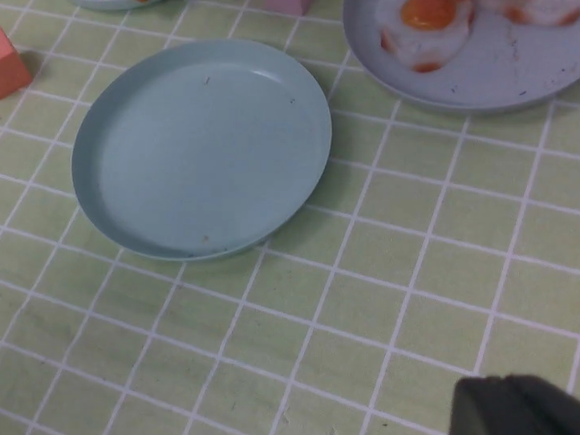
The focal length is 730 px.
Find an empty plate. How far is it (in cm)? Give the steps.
Position in the image: (201, 146)
Edges: (72, 172), (331, 128)
Span in the image = sqrt((331 - 72)^2 + (172 - 128)^2) = 263 px
Actual span ≈ 18.7 cm
Depth = focal length * actual span / span in the image = 730 * 18.7 / 263 = 51.9 cm
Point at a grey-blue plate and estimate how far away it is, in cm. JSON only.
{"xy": [494, 75], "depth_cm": 49.5}
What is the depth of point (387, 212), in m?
0.47
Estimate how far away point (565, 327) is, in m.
0.41
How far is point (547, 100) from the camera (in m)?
0.48
